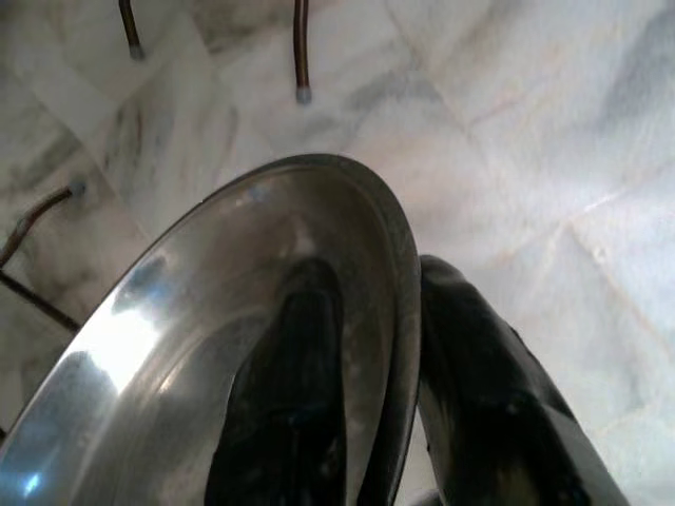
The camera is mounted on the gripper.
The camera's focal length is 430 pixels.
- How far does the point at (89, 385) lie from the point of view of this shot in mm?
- 180 millimetres
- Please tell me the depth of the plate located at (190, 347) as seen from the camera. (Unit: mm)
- 180 millimetres
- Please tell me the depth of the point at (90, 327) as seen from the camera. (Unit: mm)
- 186 millimetres
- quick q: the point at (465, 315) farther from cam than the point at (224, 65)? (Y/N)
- N
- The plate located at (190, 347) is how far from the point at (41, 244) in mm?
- 998 millimetres
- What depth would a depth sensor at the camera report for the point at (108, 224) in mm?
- 890 millimetres
